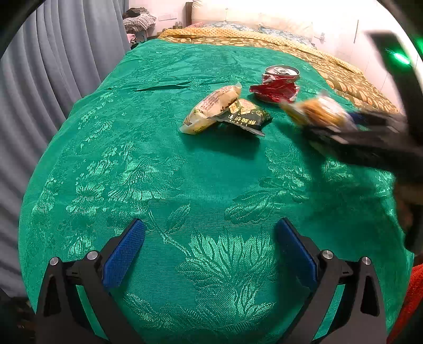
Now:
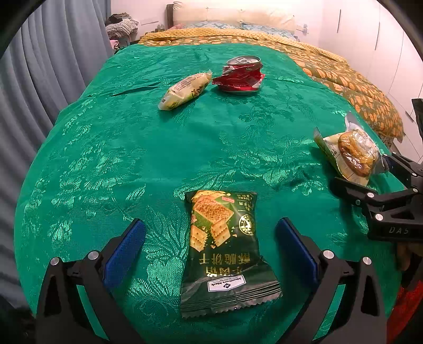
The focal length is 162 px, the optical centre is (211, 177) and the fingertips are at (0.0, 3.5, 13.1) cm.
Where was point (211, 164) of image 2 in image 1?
[260, 183]
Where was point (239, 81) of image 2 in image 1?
[276, 92]
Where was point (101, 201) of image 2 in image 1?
[133, 217]
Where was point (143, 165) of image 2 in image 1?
[184, 178]
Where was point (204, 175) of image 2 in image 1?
[255, 195]
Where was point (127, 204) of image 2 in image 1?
[169, 224]
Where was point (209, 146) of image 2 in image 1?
[255, 163]
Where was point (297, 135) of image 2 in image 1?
[332, 156]
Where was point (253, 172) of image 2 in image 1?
[300, 195]
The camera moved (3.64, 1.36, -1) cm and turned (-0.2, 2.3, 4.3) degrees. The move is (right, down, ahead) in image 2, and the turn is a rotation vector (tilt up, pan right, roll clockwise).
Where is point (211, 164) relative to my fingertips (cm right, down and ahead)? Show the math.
Match in image 1: (260, 183)
Lens distortion: small
Corrected for the turn = (260, 183) rotated by (0.2, -2.3, -4.3) degrees = (253, 179)
Disparity in x = 253 − 211 = 42 px
Pixels from centre = 253 − 211 = 42 px
Depth = (focal length × move right − pixels from centre × move ahead) / disparity = (162 × 3.64 − 42 × (-1)) / 42 = (589.68 − (-42)) / 42 = 631.68 / 42 = 15.0 cm
Right of the camera = (x − centre x) × depth / focal length = (211 − 211) × 15.0 / 162 = 0.0 cm
Down from the camera = (y − centre y) × depth / focal length = (164 − 177) × 15.0 / 162 = -1.2 cm
Offset = (right, down, depth) − fingertips = (0.0, -1.2, 15.0) − (0.0, 3.5, 13.1) = (0.0, -4.7, 1.9) cm
Would the fingertips close on that exact spot? no
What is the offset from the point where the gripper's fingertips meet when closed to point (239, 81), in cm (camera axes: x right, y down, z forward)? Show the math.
Match in image 1: (276, 92)
Lens distortion: too large to triangulate
Depth ≈ 21.1 cm
Right of the camera ≈ 4.2 cm
Down from the camera ≈ -14.3 cm
Offset = (right, down, depth) − fingertips = (4.2, -14.3, 21.1) − (0.0, 3.5, 13.1) = (4.2, -17.8, 8.0) cm
Would the fingertips close on that exact spot? no
